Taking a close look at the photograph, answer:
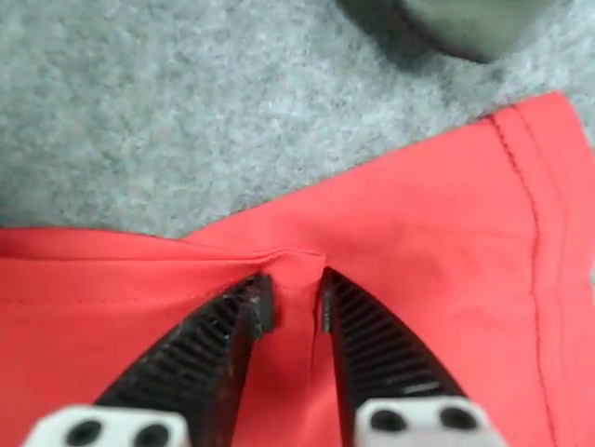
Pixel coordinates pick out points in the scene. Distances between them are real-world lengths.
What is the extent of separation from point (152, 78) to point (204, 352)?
6.8 centimetres

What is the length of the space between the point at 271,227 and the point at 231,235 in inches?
0.49

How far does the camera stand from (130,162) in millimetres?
115

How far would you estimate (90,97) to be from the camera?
0.107m

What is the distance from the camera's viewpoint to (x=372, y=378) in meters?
0.088

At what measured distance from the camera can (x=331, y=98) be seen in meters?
0.114

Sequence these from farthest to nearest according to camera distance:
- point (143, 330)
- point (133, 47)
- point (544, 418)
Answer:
1. point (544, 418)
2. point (143, 330)
3. point (133, 47)

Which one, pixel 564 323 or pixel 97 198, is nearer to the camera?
pixel 97 198

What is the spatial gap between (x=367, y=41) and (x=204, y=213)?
6.5cm

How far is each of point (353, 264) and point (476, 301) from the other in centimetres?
4.7

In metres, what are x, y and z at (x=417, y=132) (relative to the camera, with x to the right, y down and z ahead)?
(0.037, -0.025, 0.123)

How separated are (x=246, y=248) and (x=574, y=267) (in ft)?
0.375

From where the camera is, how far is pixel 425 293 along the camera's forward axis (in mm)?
137

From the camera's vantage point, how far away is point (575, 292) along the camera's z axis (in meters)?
0.152

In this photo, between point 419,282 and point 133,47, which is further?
point 419,282

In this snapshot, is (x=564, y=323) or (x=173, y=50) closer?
(x=173, y=50)

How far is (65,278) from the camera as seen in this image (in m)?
0.121

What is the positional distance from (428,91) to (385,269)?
0.179 feet

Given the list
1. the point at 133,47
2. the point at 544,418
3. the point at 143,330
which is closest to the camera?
the point at 133,47

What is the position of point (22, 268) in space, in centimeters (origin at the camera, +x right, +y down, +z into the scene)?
(-7.7, 1.4, 12.0)

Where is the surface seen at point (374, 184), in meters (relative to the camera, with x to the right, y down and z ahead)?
(0.025, -0.010, 0.130)

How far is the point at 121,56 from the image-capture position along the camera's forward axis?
4.09 inches

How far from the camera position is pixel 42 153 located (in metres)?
0.111
